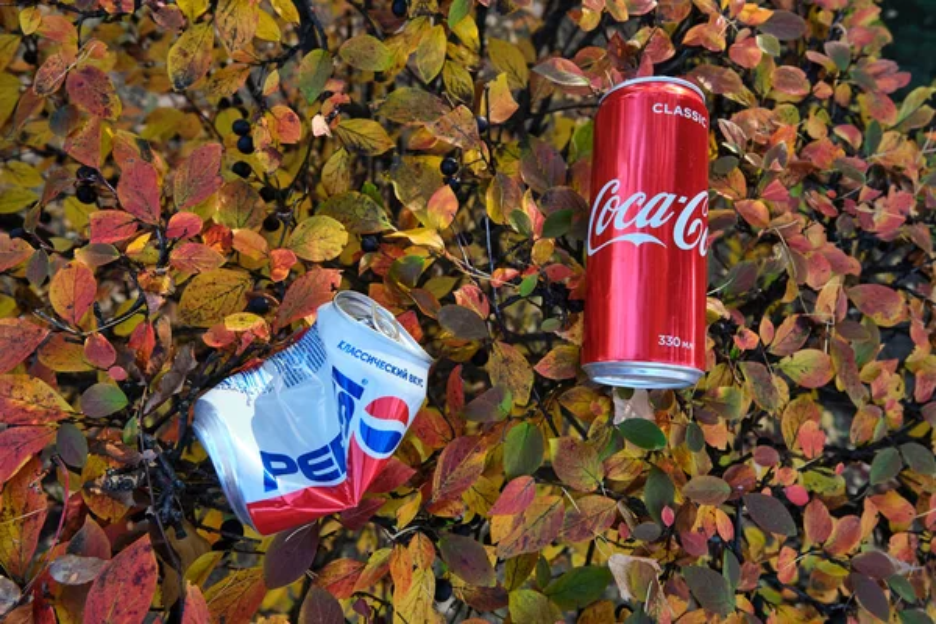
The straight-line distance between the yellow leaf located at x=214, y=297 and the crushed pepsi can located at x=315, y=417 is 0.076 m.
The crushed pepsi can located at x=315, y=417 appears at a camera distance of 0.461 m.
Between the can lid located at x=654, y=80 and the green leaf located at x=579, y=587, the distance is 0.241 m.
The green leaf located at x=579, y=587 sits 0.487 m from the camera.
The range from the camera to the can lid located at x=654, y=80 is 0.505 m.
The camera sees the red coca-cola can located at x=648, y=236 at a depth of 0.499 m.
